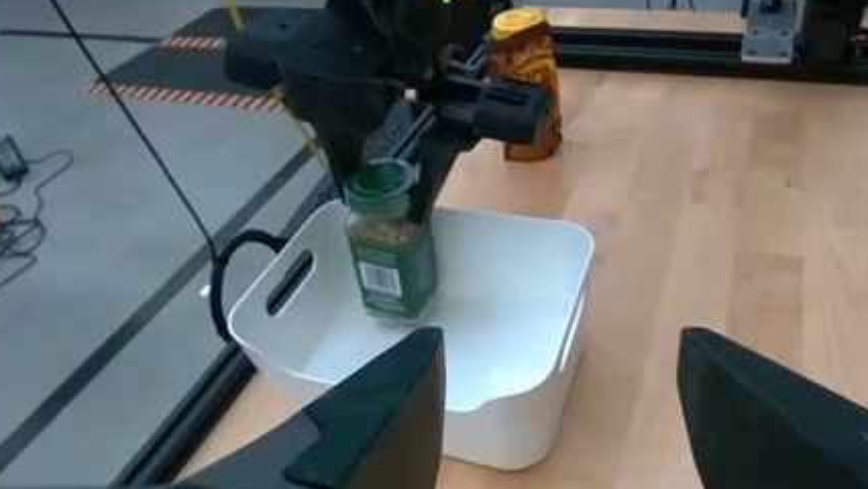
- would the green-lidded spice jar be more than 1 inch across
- yep
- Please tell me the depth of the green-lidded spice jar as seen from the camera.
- 16.7 inches
